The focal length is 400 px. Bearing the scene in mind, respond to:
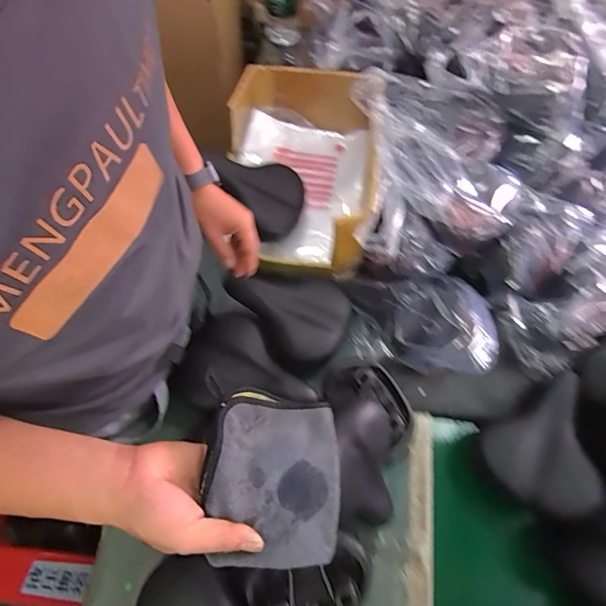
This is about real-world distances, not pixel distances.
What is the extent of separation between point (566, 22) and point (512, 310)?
1.948 ft

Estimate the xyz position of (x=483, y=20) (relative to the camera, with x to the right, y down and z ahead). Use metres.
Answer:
(0.388, -0.608, 0.869)

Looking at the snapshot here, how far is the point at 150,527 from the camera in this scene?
0.329m

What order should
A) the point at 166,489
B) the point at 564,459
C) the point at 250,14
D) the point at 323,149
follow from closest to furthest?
the point at 166,489 → the point at 564,459 → the point at 323,149 → the point at 250,14

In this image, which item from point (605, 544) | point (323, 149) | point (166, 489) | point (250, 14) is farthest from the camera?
point (250, 14)

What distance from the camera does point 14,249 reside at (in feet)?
0.727

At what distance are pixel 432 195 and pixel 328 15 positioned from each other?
2.305 feet

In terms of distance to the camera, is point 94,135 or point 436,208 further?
point 436,208

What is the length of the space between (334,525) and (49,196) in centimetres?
36.1

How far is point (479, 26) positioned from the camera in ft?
2.835

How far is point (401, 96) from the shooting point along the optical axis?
836 mm

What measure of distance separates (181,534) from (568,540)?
1.960ft

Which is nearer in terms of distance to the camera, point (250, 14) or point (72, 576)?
point (72, 576)

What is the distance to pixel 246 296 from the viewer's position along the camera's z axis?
2.529 feet

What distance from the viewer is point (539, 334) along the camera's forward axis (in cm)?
73.7

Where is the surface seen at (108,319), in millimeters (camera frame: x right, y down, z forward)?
(-162, 14, 336)

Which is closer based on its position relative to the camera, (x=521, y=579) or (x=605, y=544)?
(x=605, y=544)

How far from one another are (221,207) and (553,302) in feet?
2.024

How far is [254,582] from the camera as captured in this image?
1.869ft

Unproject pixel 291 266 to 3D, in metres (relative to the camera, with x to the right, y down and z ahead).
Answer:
(-0.023, -0.074, 0.821)

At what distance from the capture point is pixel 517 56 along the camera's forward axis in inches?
30.07

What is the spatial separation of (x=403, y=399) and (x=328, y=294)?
238mm

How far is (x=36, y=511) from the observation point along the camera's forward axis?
1.123 feet
